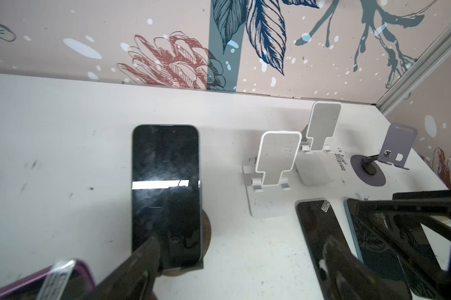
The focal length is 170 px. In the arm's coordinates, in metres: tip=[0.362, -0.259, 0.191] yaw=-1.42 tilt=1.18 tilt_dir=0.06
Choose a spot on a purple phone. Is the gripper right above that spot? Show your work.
Purple phone: at (37, 282)
Spot straight below the gripper: (210, 279)
Offset right in the image ≈ -0.114 m
Offset up in the image ≈ -0.012 m
Image right, in the arm's axes = (cos(yaw), sin(yaw)) = (cos(-1.42), sin(-1.42)) = (0.150, -0.989)
Image up, in the arm's axes = (-sin(yaw), cos(yaw)) = (0.989, 0.150)
Move = offset right × image right + offset up × image up = -0.114 × (0.150, -0.989) + (-0.012) × (0.989, 0.150) = (-0.029, 0.111) m
Target = tip + move = (0.362, -0.259) + (-0.029, 0.111) = (0.333, -0.148) m
Length of the move = √((-0.029)² + 0.111²) = 0.115 m
Lined up (within 0.02 m)? 0.115 ≥ 0.02, so no
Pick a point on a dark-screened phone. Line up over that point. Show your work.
Dark-screened phone: at (166, 189)
Spot straight below the gripper: (210, 279)
Offset right in the image ≈ -0.063 m
Offset up in the image ≈ 0.067 m
Image right, in the arm's axes = (cos(yaw), sin(yaw)) = (cos(-1.42), sin(-1.42)) = (0.150, -0.989)
Image up, in the arm's axes = (-sin(yaw), cos(yaw)) = (0.989, 0.150)
Move = offset right × image right + offset up × image up = -0.063 × (0.150, -0.989) + 0.067 × (0.989, 0.150) = (0.057, 0.072) m
Target = tip + move = (0.362, -0.259) + (0.057, 0.072) = (0.419, -0.187) m
Length of the move = √(0.057² + 0.072²) = 0.092 m
Lined up before the move (within 0.02 m)? 0.092 ≥ 0.02, so no
